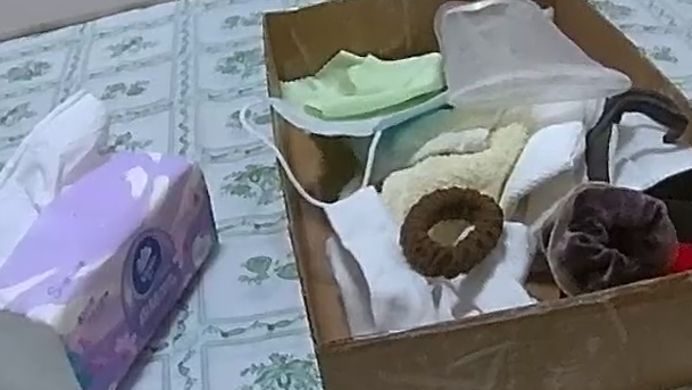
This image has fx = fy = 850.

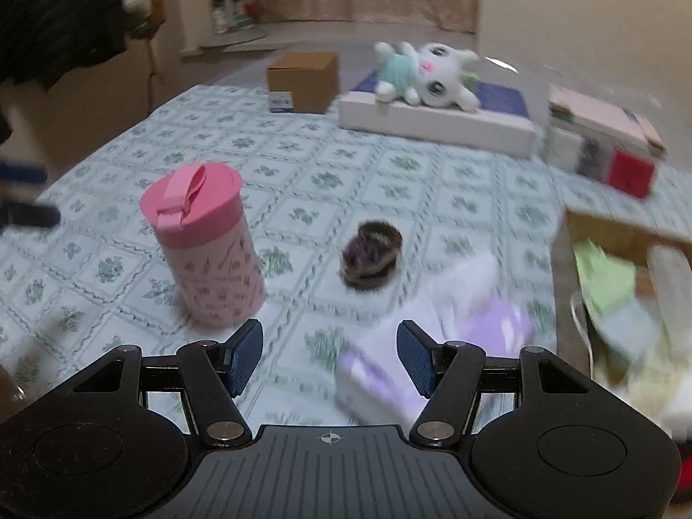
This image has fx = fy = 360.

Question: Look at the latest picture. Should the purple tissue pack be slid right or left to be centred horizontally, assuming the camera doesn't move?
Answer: left

